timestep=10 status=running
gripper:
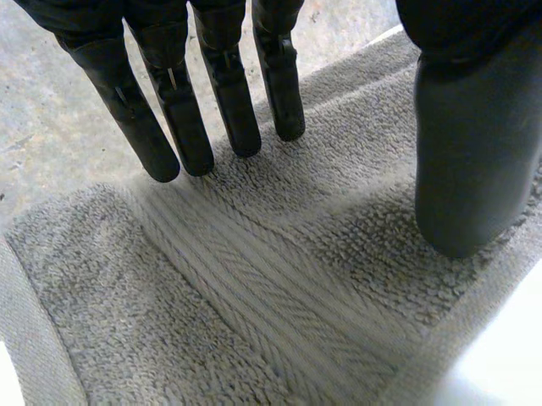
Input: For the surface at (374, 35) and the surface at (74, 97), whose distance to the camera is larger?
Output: the surface at (374, 35)
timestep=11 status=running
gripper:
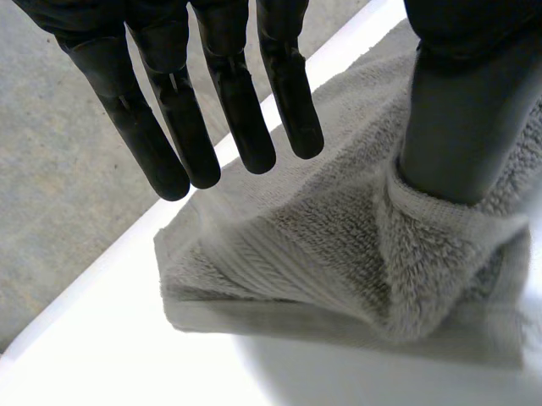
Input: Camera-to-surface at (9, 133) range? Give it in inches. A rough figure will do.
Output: 21 inches
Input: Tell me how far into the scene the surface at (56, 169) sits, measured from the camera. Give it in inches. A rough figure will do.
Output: 23 inches
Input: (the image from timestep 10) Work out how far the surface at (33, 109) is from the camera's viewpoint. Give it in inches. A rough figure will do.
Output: 16 inches
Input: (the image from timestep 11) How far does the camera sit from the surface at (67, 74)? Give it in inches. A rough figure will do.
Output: 22 inches
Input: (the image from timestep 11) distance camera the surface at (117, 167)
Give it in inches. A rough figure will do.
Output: 25 inches
